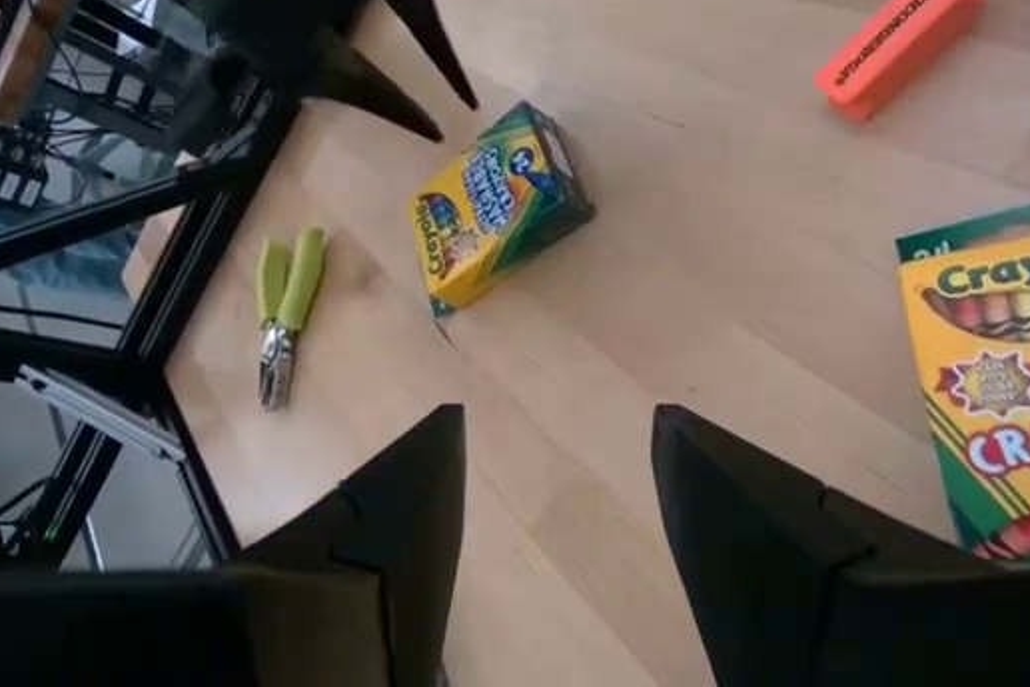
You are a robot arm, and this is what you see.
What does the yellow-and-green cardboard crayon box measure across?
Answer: About 103 mm.
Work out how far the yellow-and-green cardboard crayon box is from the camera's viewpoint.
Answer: About 349 mm.
